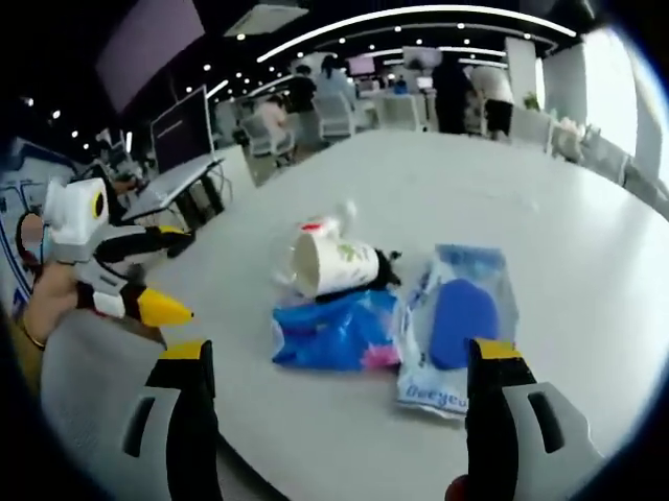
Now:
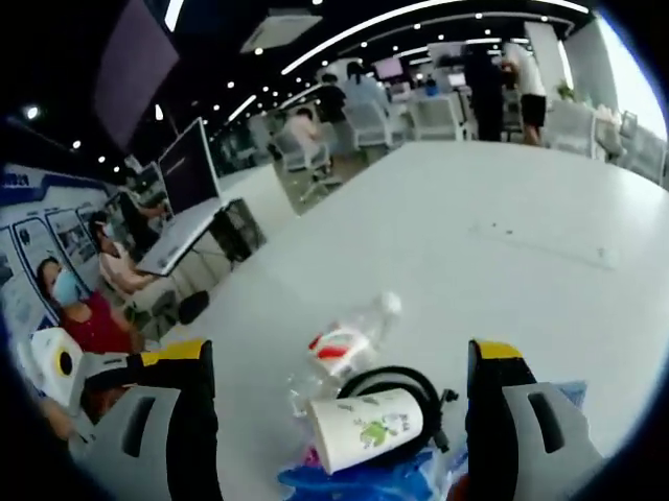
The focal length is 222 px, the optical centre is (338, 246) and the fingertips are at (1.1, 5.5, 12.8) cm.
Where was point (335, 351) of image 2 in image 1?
[314, 225]
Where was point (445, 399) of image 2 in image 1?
[392, 257]
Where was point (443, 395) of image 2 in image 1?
[391, 255]
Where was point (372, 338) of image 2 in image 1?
[338, 226]
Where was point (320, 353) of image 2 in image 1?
[303, 227]
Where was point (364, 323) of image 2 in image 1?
[331, 216]
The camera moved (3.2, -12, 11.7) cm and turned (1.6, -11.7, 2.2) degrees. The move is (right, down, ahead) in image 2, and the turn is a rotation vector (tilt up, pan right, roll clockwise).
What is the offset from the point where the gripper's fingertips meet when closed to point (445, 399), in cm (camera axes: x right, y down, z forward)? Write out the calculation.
In image 1: (392, 257)
Lens distortion: too large to triangulate
Estimated depth ≈ 15.0 cm
Right of the camera ≈ 9.8 cm
Down from the camera ≈ 14.0 cm
Offset = (right, down, depth) - fingertips = (9.8, 14.0, 15.0) - (1.1, 5.5, 12.8) = (8.7, 8.5, 2.2) cm
Between the fingers? no
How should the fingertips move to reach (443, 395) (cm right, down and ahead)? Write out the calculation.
In image 1: (391, 255)
Lens distortion: too large to triangulate
Estimated depth ≈ 15.5 cm
Right of the camera ≈ 9.7 cm
Down from the camera ≈ 13.8 cm
Offset = (right, down, depth) - fingertips = (9.7, 13.8, 15.5) - (1.1, 5.5, 12.8) = (8.6, 8.3, 2.7) cm
Between the fingers? no
